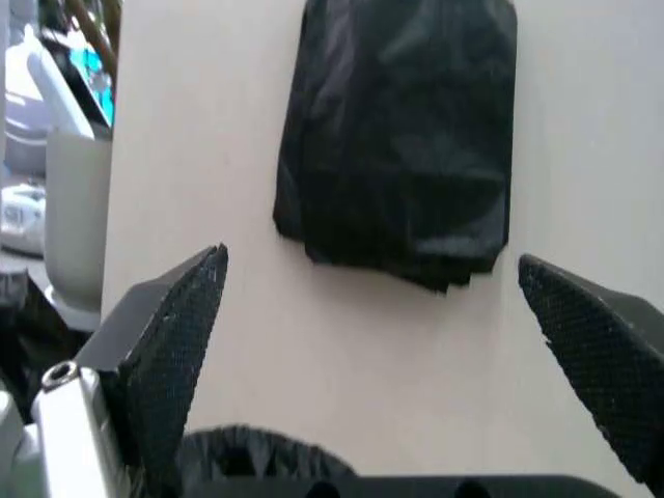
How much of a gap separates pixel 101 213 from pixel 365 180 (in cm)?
83.2

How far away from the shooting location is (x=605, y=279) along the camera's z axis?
0.434 meters

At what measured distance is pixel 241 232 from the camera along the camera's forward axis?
61.2cm

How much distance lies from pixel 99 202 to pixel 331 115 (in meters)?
0.792

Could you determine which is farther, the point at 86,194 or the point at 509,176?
the point at 86,194

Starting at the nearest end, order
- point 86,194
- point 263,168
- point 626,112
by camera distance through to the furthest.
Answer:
1. point 626,112
2. point 263,168
3. point 86,194

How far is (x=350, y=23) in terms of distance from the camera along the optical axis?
48.3 cm

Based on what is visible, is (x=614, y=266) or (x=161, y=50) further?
(x=161, y=50)

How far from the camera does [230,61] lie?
603 mm

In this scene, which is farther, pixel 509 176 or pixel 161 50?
pixel 161 50

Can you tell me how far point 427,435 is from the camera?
0.518m

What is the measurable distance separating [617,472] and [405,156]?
1.397 ft

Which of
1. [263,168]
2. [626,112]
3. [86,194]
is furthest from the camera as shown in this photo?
[86,194]

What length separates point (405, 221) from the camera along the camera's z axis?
18.27 inches

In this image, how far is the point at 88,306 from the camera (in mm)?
992

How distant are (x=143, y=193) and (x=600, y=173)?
2.512ft

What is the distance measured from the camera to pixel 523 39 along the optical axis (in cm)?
45.4

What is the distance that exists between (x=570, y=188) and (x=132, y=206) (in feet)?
2.503

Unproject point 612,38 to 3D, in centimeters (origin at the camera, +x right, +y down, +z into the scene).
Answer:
(36.0, -20.2, 42.2)

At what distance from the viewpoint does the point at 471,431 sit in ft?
1.630

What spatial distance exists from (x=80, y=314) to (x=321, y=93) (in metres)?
0.925

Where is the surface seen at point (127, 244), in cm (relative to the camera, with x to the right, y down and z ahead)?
(-41.8, -1.1, 69.3)

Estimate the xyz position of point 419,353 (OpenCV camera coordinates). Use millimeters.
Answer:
(141, 118, 520)
